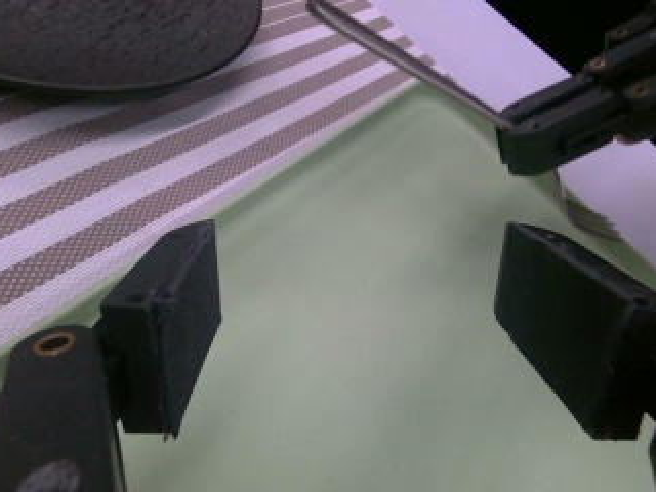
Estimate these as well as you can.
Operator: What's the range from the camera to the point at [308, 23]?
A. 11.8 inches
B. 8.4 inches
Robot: A
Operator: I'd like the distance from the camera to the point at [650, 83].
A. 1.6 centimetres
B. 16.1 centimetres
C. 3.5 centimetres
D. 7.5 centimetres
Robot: B
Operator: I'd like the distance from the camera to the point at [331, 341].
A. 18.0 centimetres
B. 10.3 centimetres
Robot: A
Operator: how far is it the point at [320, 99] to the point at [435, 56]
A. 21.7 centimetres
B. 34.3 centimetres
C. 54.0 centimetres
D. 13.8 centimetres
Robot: D
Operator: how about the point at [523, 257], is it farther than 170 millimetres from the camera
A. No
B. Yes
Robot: A
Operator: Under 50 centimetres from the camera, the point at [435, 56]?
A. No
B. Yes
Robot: B
